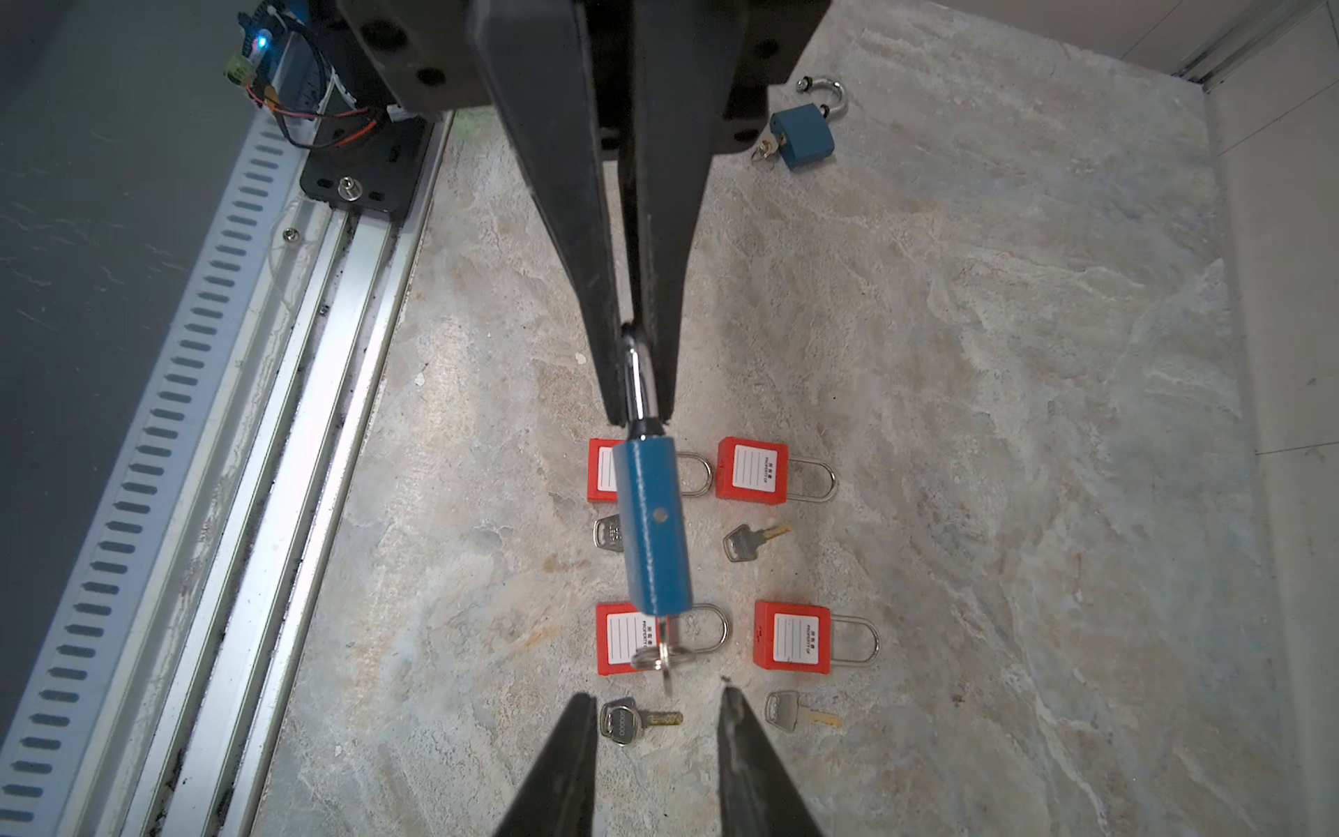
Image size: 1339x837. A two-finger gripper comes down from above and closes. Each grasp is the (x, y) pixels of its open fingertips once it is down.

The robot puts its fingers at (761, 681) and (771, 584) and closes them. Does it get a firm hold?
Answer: Yes

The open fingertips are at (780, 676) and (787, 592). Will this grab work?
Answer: Yes

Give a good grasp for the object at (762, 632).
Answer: [[739, 629], [831, 638]]

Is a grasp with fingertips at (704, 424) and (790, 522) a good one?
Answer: Yes

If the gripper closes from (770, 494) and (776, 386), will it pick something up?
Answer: No

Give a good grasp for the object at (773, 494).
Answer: [[702, 466], [791, 479]]

